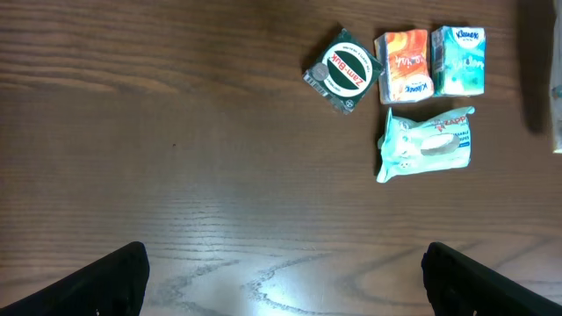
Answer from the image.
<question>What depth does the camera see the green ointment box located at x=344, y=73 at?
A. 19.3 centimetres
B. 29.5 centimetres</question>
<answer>B</answer>
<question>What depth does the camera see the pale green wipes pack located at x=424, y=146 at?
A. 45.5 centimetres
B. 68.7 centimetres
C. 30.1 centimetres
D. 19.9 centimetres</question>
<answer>C</answer>
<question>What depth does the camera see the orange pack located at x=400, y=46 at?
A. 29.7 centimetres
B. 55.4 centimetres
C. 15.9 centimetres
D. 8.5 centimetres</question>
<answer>A</answer>
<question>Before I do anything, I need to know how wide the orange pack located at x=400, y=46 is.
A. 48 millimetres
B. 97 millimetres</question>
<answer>A</answer>
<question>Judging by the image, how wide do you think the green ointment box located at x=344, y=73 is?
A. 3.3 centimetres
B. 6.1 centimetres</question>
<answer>B</answer>
